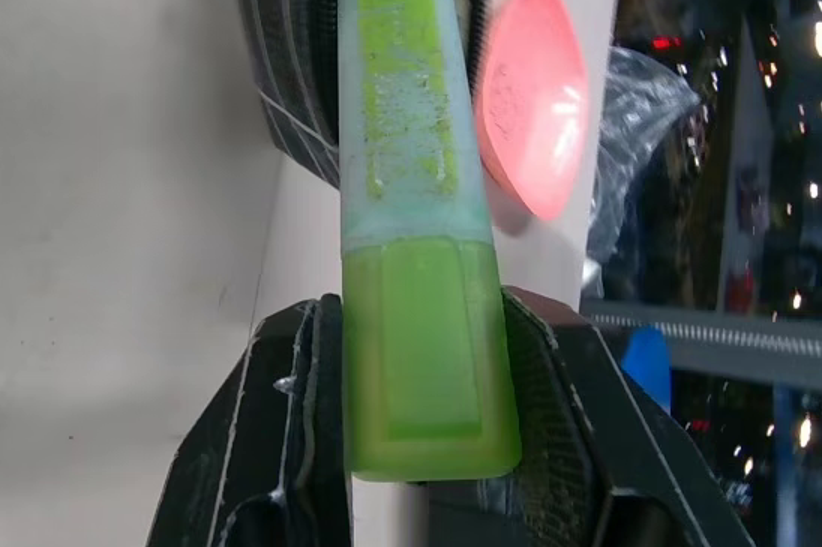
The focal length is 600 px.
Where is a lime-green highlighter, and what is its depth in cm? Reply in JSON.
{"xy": [432, 411], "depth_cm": 7.8}
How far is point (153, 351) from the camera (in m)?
0.211
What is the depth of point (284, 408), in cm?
6.5
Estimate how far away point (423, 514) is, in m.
0.311
